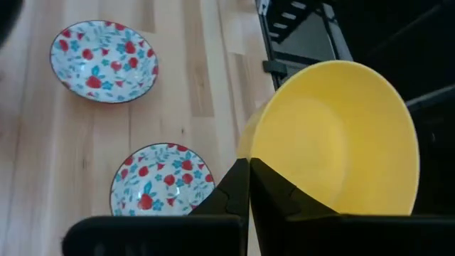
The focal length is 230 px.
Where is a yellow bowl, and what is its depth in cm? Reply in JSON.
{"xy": [329, 134], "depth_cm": 16.7}
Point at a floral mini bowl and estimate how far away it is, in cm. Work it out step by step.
Pixel: (103, 57)
Edge pixels: (104, 20), (104, 102)
Apparent size = 102 - 20 = 82 px
Real size ≈ 10.7 cm
Depth = focal length × real size / apparent size = 230 × 10.7 / 82 = 30.0 cm
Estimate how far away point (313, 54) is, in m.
2.02
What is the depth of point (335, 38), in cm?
224.6
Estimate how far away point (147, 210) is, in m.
0.29
